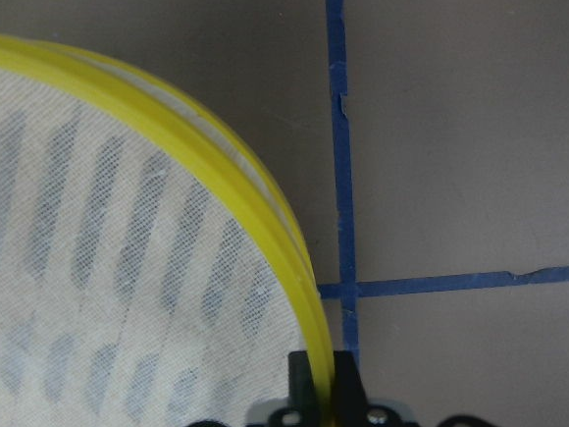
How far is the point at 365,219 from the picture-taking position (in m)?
0.279

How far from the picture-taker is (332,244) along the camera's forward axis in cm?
28.0

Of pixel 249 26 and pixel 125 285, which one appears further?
pixel 249 26

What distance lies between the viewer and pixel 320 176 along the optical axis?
27.3 centimetres

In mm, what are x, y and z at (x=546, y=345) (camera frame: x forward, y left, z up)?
(298, -173, -87)

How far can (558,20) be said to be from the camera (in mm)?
261

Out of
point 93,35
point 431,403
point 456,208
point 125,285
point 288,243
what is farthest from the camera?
point 431,403

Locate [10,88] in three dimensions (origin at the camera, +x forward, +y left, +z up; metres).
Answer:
(0.132, 0.079, 0.036)

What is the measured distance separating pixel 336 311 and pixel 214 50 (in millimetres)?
173

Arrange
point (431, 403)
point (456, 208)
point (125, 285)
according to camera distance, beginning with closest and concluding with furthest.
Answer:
point (125, 285) → point (456, 208) → point (431, 403)

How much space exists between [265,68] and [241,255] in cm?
14.9

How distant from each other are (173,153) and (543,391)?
0.310m

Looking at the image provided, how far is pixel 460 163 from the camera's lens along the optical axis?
0.903ft

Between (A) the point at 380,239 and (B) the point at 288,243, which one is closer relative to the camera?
(B) the point at 288,243

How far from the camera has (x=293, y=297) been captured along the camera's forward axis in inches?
4.87

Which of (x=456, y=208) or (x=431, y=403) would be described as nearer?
(x=456, y=208)

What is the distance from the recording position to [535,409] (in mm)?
307

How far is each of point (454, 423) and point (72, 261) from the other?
0.129 metres

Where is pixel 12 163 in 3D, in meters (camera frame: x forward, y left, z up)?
(0.144, 0.086, 0.016)

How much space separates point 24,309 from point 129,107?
0.323 ft

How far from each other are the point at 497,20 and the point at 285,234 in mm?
219

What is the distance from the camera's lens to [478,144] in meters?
0.274

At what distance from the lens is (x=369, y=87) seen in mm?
265
